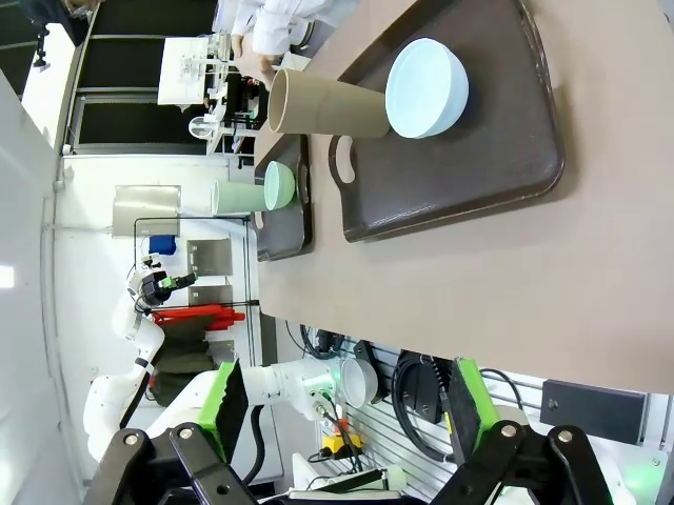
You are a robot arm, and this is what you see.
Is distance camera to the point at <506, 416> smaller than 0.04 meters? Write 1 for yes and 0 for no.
0

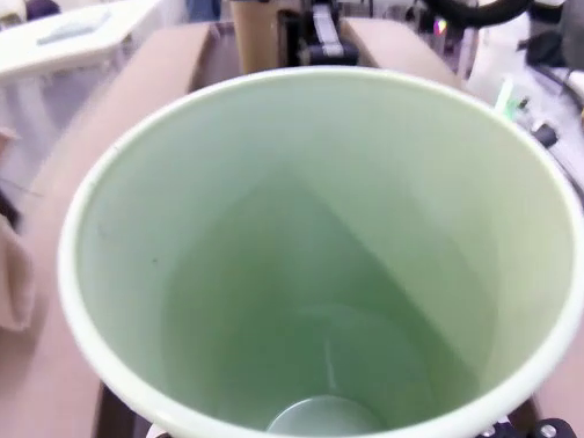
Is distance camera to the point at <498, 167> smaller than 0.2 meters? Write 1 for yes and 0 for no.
1

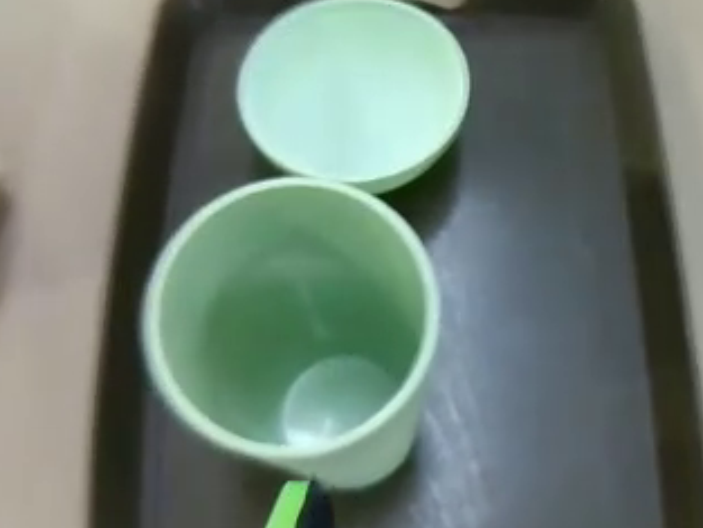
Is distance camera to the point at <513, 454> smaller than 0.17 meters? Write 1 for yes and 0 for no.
0

